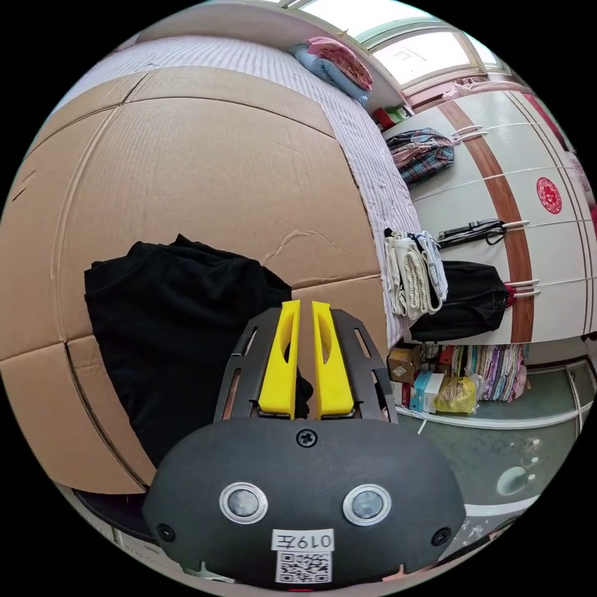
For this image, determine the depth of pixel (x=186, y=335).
34.7 cm.
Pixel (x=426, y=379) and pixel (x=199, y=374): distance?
Approximately 427.3 cm.
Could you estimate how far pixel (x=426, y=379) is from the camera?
Roughly 305.3 cm from the viewpoint.
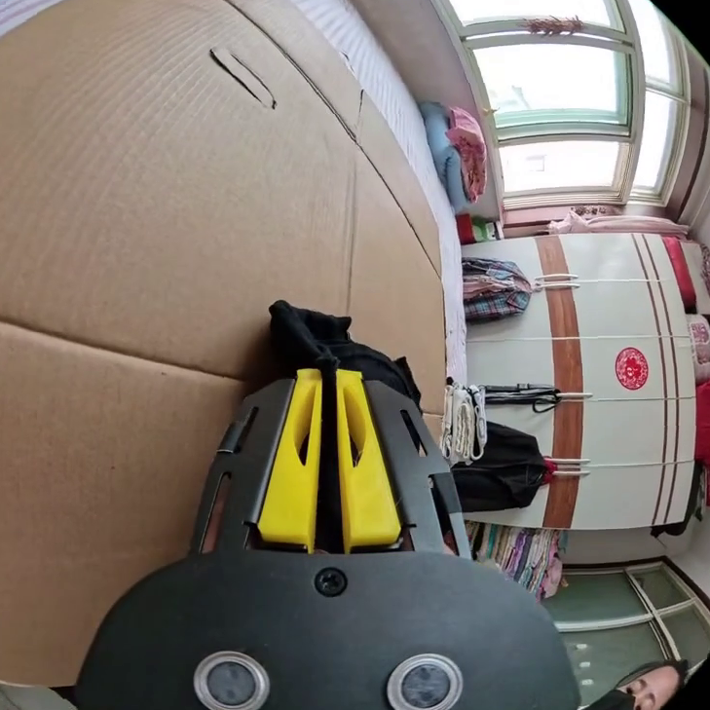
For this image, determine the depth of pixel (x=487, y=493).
362.7 cm.
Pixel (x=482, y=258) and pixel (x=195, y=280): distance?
Approximately 522.7 cm.
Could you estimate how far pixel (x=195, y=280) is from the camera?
Roughly 35.1 cm from the viewpoint.
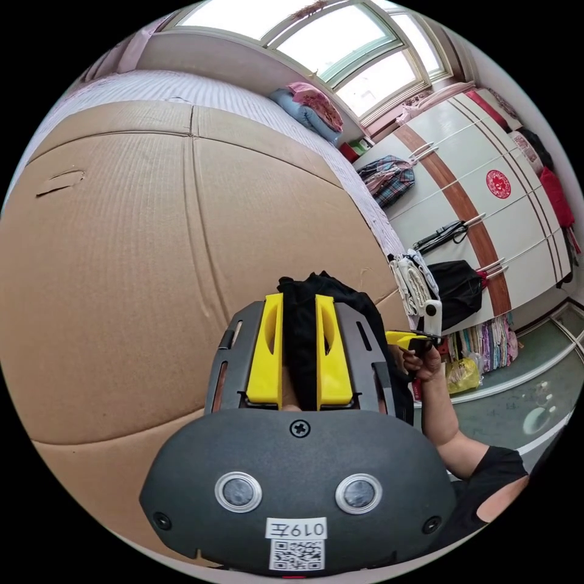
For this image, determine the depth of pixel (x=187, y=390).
26.6 cm.
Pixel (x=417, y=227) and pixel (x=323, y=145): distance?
Approximately 277.4 cm.
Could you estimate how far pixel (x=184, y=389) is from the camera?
Roughly 26.3 cm from the viewpoint.
